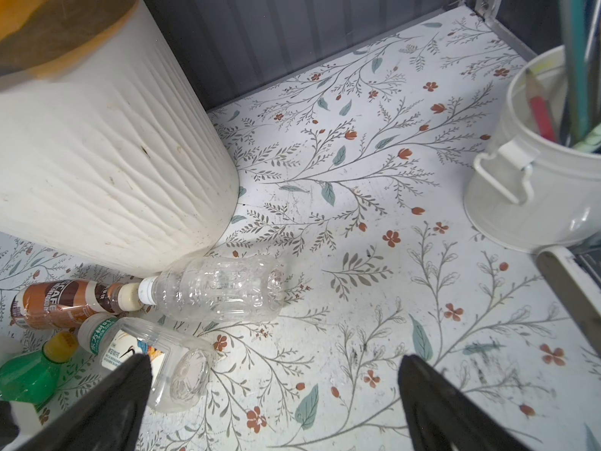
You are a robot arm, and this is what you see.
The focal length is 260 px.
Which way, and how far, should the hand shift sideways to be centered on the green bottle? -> Left by 27.6cm
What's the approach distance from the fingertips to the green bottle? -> About 12.2cm
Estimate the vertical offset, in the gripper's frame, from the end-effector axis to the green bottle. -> Down by 18.9cm
